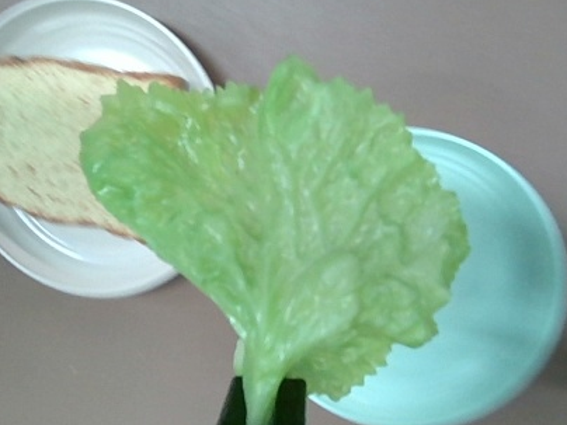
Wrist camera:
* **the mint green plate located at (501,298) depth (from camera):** 35 cm.
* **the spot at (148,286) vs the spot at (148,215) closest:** The spot at (148,215).
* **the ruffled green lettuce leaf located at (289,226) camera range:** 15 cm.
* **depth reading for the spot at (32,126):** 37 cm.
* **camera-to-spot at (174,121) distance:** 15 cm.
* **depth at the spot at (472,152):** 32 cm.
